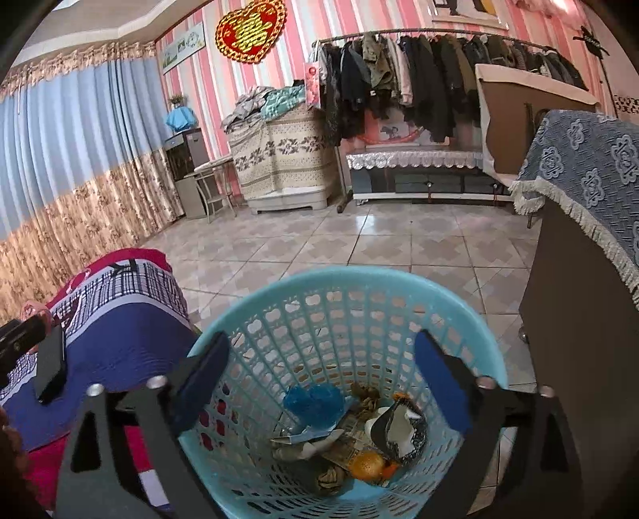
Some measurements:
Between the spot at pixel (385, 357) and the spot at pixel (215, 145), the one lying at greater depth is the spot at pixel (215, 145).
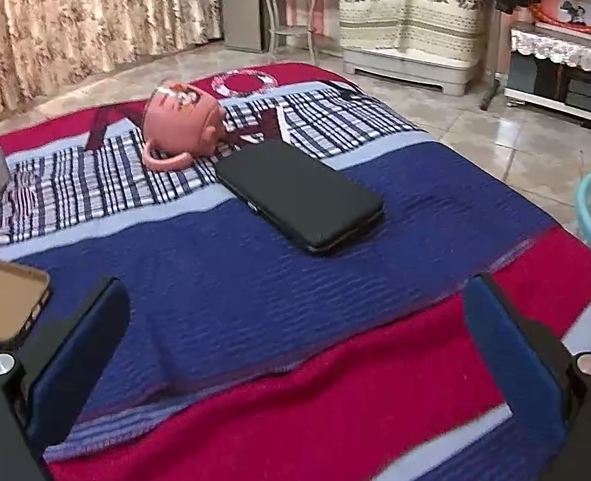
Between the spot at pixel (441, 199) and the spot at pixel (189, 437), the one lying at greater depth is the spot at pixel (441, 199).
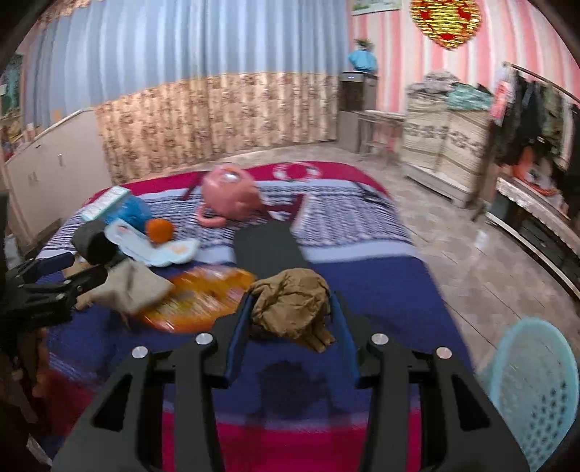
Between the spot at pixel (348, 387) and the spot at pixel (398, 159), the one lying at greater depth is the spot at pixel (398, 159).
